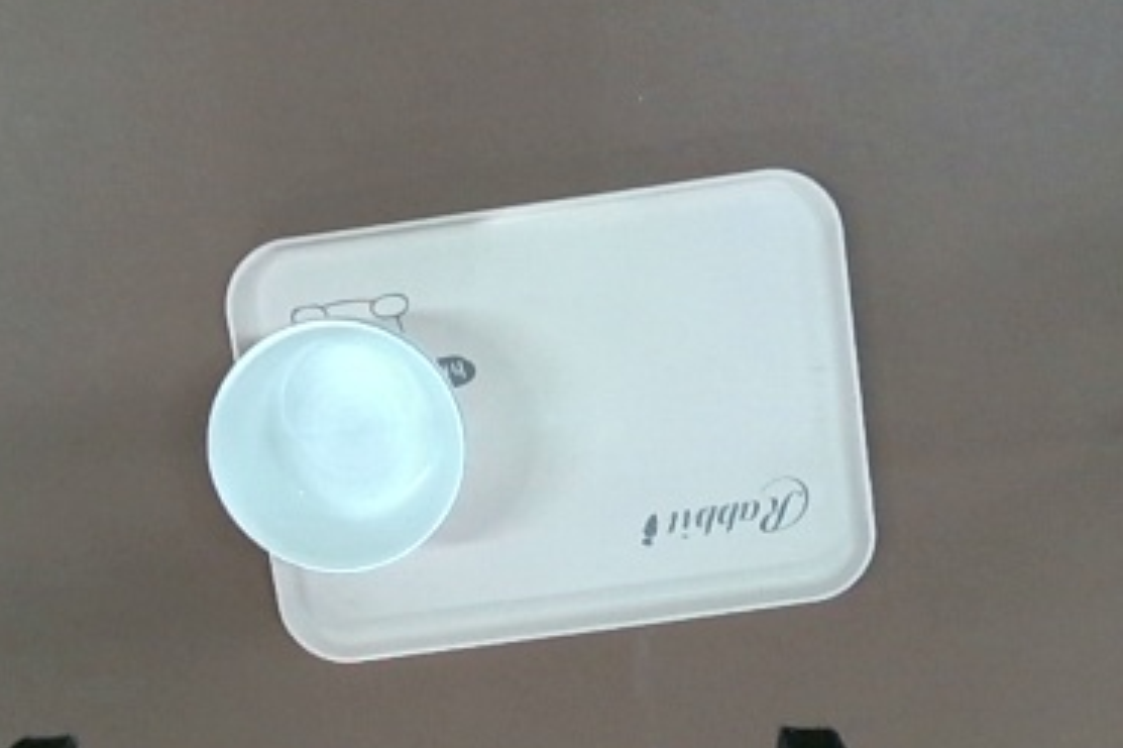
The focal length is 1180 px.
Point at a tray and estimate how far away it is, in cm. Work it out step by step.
Position in the image: (652, 392)
Endpoints: (525, 207), (586, 630)
Apparent size = √((586 − 525)² + (630 − 207)²) = 427 px
Actual size ≈ 21.8 cm
Distance = focal length × actual size ÷ apparent size = 1180 × 21.8 ÷ 427 = 60.2 cm
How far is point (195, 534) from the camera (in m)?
0.605
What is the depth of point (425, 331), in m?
0.588
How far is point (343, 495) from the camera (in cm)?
58.2
